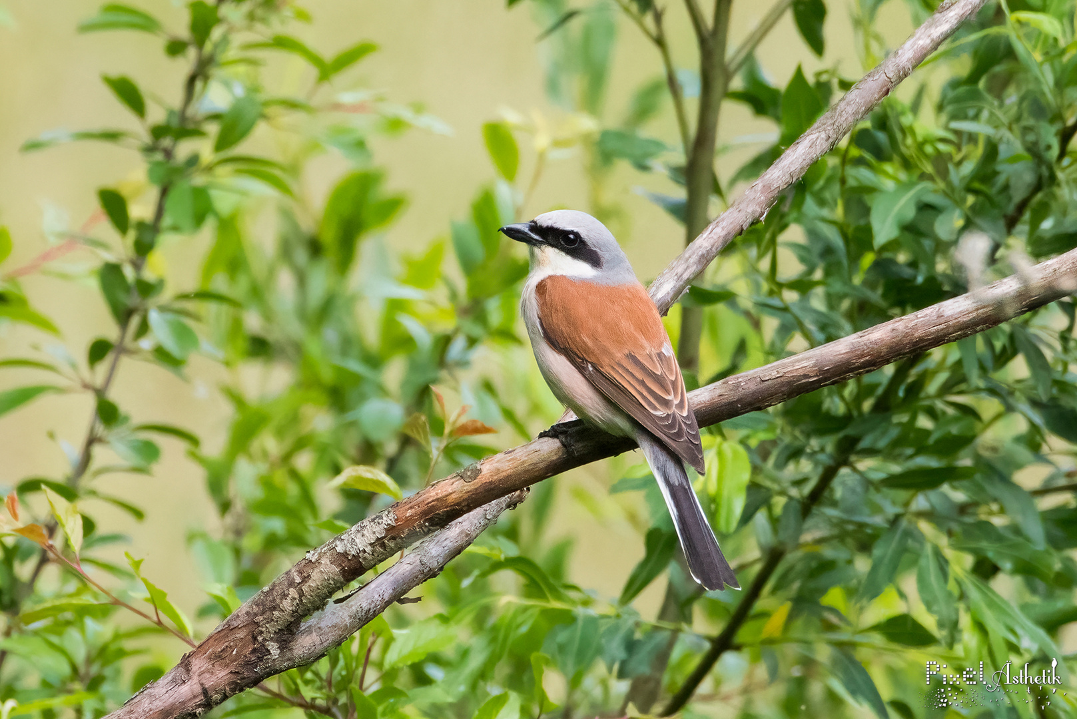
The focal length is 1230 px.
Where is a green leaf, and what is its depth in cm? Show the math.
Location: (72, 138)
Opposite edges: (22, 143), (130, 134)
Size in the image = sqrt((130 - 22)**2 + (143 - 134)**2) = 108 px
Actual size ~ 4.5 cm
Distance from the camera = focal length * actual size / size in the image = 1230 * 4.5 / 108 = 51.2 cm
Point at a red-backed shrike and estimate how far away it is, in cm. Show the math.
Location: (617, 362)
Opposite edges: (539, 216), (736, 588)
Size in the image = sqrt((736 - 539)**2 + (588 - 216)**2) = 421 px
Actual size ~ 16.6 cm
Distance from the camera = focal length * actual size / size in the image = 1230 * 16.6 / 421 = 48.5 cm
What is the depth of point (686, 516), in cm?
43.8
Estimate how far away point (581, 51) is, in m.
0.65
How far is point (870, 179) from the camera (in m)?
0.47
